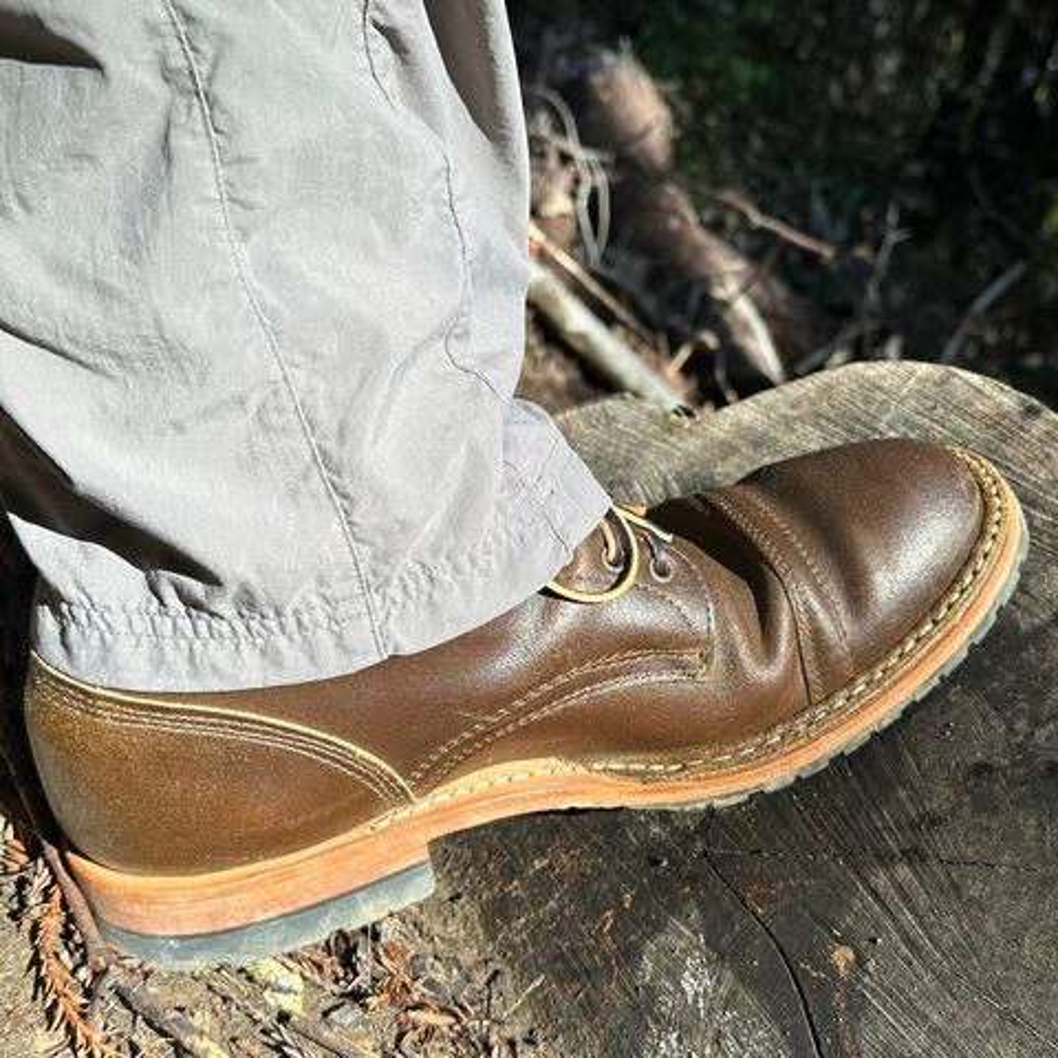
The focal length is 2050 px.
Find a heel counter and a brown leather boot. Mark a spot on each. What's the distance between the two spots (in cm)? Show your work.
Heel counter: at (184, 779), depth ≈ 55.4 cm
Brown leather boot: at (538, 706), depth ≈ 59.6 cm
Gap in the image plane ≈ 9.8 cm
Depth gap = 59.6 - 55.4 = 4.2 cm
Total distance = √(gap in the image plane² + depth gap²) = √(9.8² + 4.2²) = 10.7 cm
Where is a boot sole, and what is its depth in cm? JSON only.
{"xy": [530, 787], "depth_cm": 61.9}
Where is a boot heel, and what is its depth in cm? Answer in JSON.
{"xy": [281, 926], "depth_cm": 59.6}
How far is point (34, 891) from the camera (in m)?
0.60
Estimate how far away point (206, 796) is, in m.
0.56
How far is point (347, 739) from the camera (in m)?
0.57
